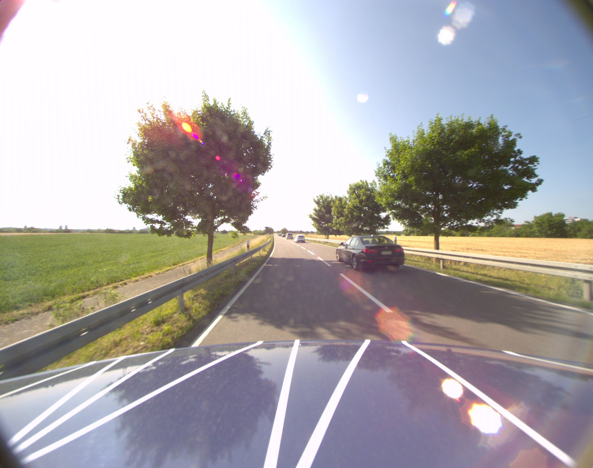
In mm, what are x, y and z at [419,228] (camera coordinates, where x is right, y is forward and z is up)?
(7164, 12200, 468)

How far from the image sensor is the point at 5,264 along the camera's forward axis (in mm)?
17156

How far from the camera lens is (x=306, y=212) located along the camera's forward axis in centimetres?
3921

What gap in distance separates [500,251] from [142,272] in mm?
41468

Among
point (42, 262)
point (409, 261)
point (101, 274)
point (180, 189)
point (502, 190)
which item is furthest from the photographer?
point (42, 262)

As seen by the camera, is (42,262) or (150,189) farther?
(42,262)

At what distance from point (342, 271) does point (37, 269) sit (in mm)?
21856

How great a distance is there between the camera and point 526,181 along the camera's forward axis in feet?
35.1

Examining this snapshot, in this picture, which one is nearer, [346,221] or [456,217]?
[456,217]

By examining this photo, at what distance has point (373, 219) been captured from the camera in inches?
967

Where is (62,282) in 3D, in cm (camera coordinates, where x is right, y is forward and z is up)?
(-1296, 1147, -254)

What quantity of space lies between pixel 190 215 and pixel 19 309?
7.43 metres

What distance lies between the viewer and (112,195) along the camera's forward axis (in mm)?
11141

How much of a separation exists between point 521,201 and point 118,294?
21.7 m

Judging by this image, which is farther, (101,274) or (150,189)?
(101,274)

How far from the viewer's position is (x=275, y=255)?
54.8 feet

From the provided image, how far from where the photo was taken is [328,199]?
38.6m

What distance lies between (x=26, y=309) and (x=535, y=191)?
2348cm

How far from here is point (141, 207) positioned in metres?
10.7

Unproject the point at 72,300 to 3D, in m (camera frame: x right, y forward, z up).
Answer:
(-10.25, 9.47, -2.91)

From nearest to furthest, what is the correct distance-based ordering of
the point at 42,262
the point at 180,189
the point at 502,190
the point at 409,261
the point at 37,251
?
the point at 409,261 → the point at 180,189 → the point at 502,190 → the point at 42,262 → the point at 37,251

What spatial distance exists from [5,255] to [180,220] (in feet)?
99.5

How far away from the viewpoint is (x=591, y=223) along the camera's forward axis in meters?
72.3
